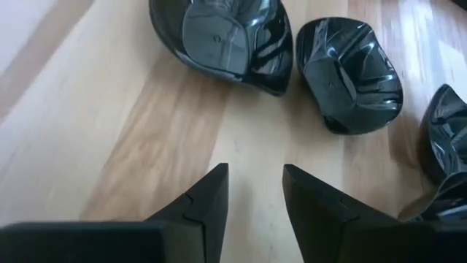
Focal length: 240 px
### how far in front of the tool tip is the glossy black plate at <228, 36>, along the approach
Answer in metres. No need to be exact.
0.05 metres

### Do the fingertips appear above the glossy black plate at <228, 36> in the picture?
No

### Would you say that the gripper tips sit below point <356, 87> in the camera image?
Yes

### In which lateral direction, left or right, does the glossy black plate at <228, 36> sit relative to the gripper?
Left

